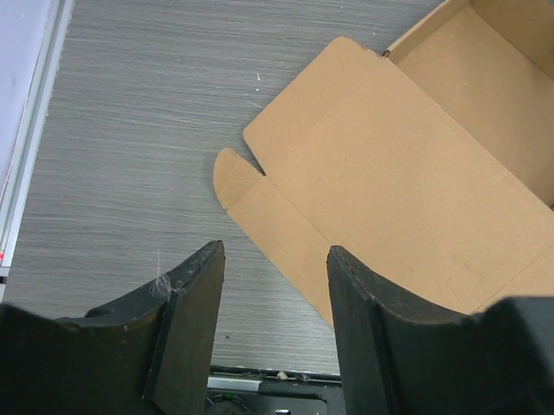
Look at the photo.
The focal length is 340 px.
**Question:** What depth would a depth sensor at the camera report for the point at (307, 170)?
a. 60.9 cm
b. 38.6 cm
**Answer:** b

**Question:** What depth would a depth sensor at the camera report for the point at (187, 59)?
a. 41.5 cm
b. 19.8 cm
c. 182.1 cm
d. 86.9 cm
**Answer:** a

**Question:** What depth would a depth sensor at the camera report for the point at (90, 245)?
a. 58.3 cm
b. 36.6 cm
c. 23.0 cm
d. 14.4 cm
**Answer:** b

**Question:** What depth would a depth sensor at the camera report for the point at (8, 285)?
a. 25.0 cm
b. 35.6 cm
c. 50.6 cm
d. 71.9 cm
**Answer:** b

**Question:** What depth would a depth sensor at the camera report for the point at (69, 26)?
a. 41.9 cm
b. 19.7 cm
**Answer:** a

**Question:** What depth would a depth sensor at the camera report for the point at (230, 246)?
a. 99.7 cm
b. 37.1 cm
c. 60.8 cm
d. 163.5 cm
**Answer:** b

**Question:** Under 20 cm from the camera, the point at (104, 28)?
a. Yes
b. No
**Answer:** b

